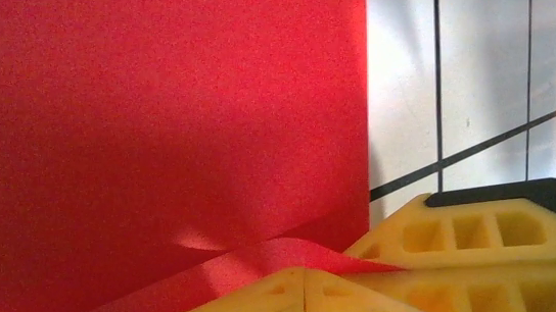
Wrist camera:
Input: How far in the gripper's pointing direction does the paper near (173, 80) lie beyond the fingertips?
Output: Approx. 0.4 inches.
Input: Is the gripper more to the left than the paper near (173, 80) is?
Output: No
